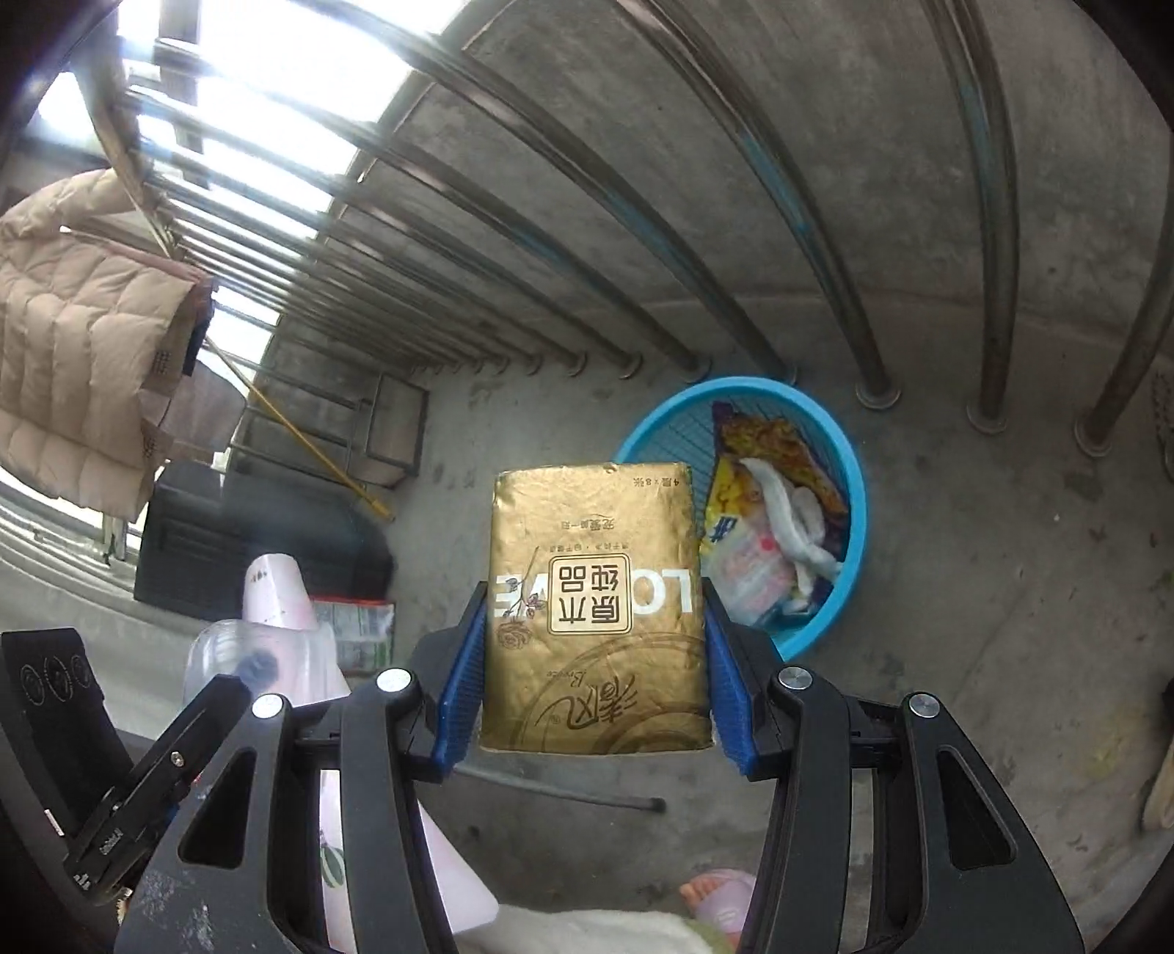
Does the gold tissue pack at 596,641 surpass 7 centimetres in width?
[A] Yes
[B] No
B
